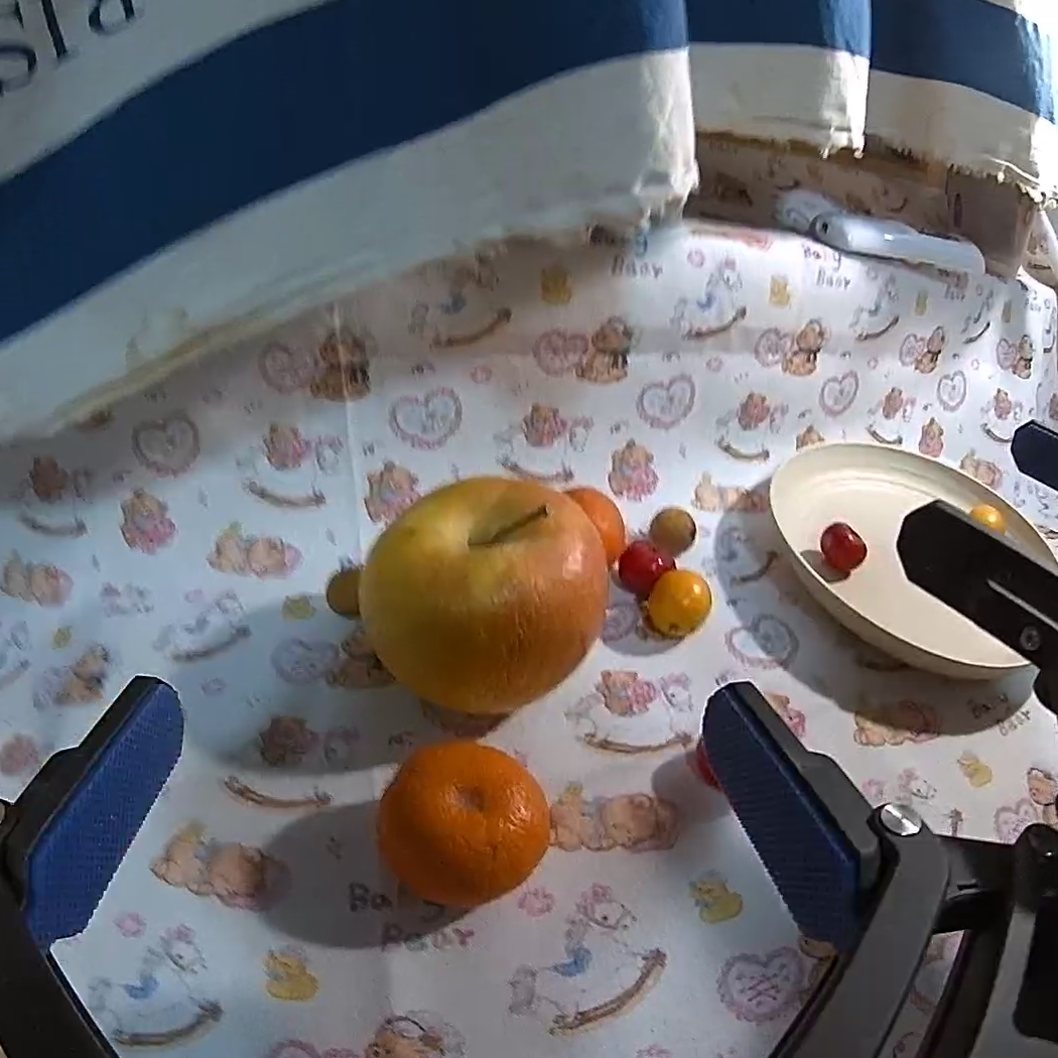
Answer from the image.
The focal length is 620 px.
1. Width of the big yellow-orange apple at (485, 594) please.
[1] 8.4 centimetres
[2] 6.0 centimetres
[1] 8.4 centimetres
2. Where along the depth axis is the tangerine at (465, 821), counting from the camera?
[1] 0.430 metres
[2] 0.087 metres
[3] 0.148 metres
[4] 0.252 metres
[3] 0.148 metres
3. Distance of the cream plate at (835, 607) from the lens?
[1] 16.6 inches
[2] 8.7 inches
[2] 8.7 inches
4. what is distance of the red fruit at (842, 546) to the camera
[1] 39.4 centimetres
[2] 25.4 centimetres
[2] 25.4 centimetres
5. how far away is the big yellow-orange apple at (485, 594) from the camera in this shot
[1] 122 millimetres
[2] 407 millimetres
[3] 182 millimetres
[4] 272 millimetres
[3] 182 millimetres
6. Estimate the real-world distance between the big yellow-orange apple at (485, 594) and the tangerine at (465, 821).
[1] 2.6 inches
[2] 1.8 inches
[1] 2.6 inches
